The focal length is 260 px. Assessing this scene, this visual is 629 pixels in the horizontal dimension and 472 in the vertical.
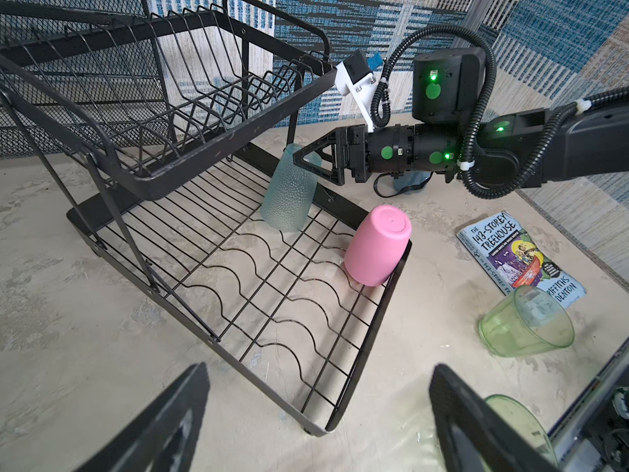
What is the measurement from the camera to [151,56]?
437mm

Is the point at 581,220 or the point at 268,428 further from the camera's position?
the point at 581,220

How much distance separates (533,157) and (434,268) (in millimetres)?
269

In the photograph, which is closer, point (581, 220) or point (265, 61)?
point (265, 61)

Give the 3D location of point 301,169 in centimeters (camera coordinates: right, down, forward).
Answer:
(-2.0, -9.4, 39.8)

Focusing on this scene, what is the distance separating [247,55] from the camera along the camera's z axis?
0.385m

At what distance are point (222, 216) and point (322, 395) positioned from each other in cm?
29.4

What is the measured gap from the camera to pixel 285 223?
1.456 ft

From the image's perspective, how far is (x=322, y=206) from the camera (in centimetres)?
49.1

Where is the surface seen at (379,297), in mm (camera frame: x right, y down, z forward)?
(102, 90, 416)

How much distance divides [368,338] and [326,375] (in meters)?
0.070

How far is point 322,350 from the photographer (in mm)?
359

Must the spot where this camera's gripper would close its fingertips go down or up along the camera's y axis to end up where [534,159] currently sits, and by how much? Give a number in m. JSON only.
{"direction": "up", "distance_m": 0.116}

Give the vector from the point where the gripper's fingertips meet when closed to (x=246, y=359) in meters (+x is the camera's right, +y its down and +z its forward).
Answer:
(-0.087, 0.097, 0.242)

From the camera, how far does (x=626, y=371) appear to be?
433mm

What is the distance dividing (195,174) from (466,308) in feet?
1.502

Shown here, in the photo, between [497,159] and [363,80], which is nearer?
[497,159]

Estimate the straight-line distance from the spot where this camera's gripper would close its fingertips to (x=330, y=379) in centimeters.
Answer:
27.5

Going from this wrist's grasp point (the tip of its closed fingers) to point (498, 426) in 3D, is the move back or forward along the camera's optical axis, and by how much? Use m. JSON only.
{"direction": "back", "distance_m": 0.032}

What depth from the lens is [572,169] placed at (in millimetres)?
241

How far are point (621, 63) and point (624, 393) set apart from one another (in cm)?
57.2

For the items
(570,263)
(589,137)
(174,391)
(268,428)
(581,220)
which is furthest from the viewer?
(581,220)

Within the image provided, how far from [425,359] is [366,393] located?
4.17 inches

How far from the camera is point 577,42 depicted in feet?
1.804

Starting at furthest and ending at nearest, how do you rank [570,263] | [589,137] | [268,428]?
[570,263] > [268,428] > [589,137]

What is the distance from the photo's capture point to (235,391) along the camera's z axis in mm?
321

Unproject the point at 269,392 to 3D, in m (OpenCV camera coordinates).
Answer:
(-0.049, 0.160, 0.294)
